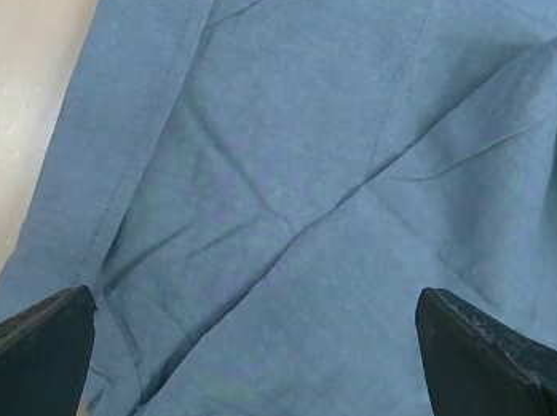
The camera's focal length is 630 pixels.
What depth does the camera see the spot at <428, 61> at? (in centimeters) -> ~28 cm.
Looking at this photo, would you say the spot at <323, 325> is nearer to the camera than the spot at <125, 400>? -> Nope.
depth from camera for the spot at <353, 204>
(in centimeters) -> ~27 cm.
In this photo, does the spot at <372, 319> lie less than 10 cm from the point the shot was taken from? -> Nope.
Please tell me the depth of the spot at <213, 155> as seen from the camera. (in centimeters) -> ~26 cm.
